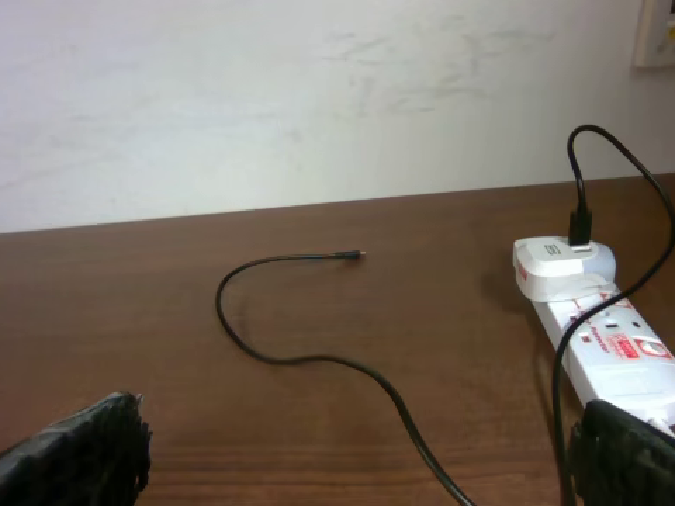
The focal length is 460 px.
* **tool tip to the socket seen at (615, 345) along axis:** 7.1 inches
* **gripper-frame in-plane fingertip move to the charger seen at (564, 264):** 5.9 inches right, then 3.2 inches down
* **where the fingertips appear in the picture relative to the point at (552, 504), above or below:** above
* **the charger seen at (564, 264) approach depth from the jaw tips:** 9.4 inches
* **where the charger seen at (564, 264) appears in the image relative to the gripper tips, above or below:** above
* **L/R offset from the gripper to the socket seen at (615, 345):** 6.6 inches right
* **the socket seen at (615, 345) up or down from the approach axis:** down
